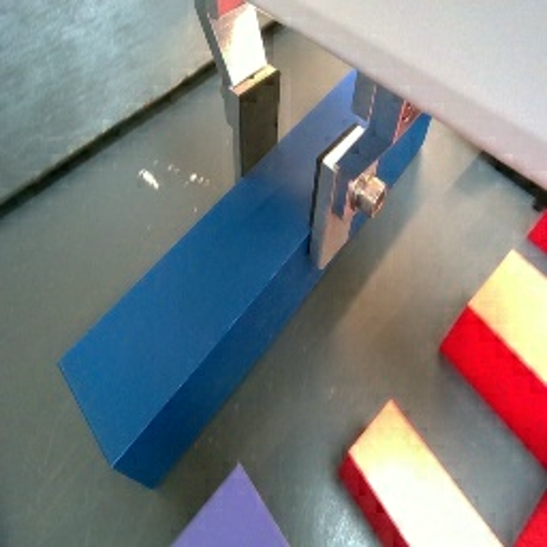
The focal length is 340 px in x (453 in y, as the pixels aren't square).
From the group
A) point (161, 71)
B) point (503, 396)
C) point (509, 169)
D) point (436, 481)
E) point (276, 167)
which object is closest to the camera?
point (436, 481)

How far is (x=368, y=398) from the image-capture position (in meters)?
0.142

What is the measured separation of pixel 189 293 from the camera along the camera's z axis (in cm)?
13.5

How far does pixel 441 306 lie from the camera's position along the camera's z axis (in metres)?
0.157

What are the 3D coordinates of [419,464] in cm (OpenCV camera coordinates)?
(4.7, 4.4, 10.3)

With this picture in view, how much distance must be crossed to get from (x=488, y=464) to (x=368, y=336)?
58 millimetres

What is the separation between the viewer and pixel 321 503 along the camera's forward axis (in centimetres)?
12.6

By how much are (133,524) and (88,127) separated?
0.174 metres

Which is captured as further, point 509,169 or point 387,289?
point 509,169

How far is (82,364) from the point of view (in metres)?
0.125

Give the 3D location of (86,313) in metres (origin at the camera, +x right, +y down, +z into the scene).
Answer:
(-0.091, 0.014, 0.167)

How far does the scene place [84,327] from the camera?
6.43 inches

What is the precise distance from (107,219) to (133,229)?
1.8cm

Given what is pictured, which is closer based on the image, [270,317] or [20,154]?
[270,317]

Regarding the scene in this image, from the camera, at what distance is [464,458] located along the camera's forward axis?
129 mm

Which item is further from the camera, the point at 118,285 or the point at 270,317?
the point at 118,285

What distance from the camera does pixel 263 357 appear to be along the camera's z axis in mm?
152

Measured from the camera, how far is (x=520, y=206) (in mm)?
180

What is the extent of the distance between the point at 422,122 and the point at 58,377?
21.5cm

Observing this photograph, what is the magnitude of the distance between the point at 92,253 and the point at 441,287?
0.182 m

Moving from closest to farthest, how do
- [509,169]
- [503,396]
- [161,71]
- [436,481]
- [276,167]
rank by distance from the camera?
[436,481] → [503,396] → [276,167] → [509,169] → [161,71]

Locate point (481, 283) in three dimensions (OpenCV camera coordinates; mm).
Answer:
(105, 3, 161)

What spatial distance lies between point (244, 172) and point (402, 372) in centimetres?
10.2
